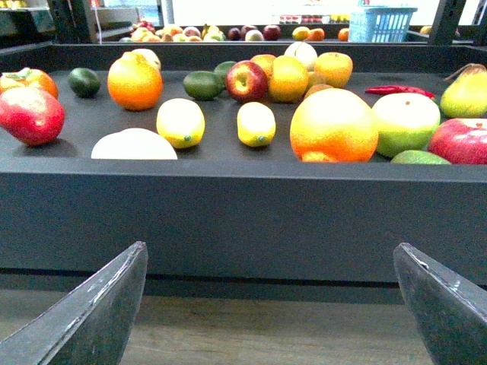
Along the gripper's pointing direction, the large orange fruit seen at (334, 126) lies ahead of the fingertips by 7.8 inches.
I need to move sideways to line up with the large orange fruit seen at (334, 126), and the move is 3.0 inches right.
